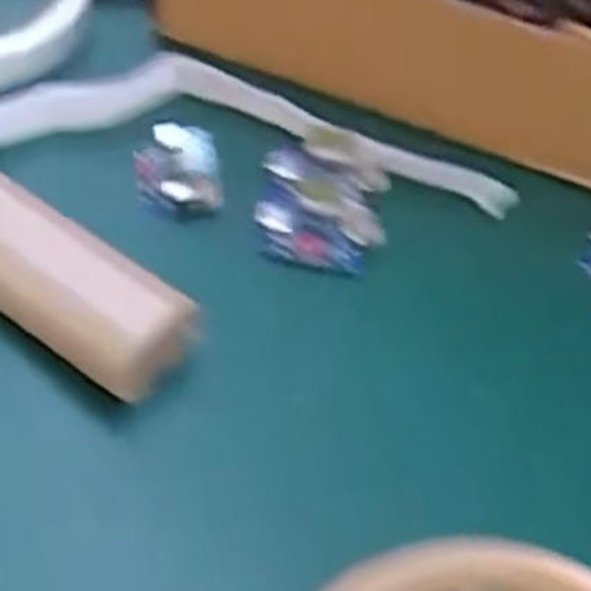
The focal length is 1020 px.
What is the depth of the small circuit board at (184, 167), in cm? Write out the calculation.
Endpoints: (176, 122), (176, 213)
True size ≈ 2.7 cm
Apparent size = 213 − 122 = 91 px
Distance = focal length × true size / apparent size = 1020 × 2.7 / 91 = 30.3 cm
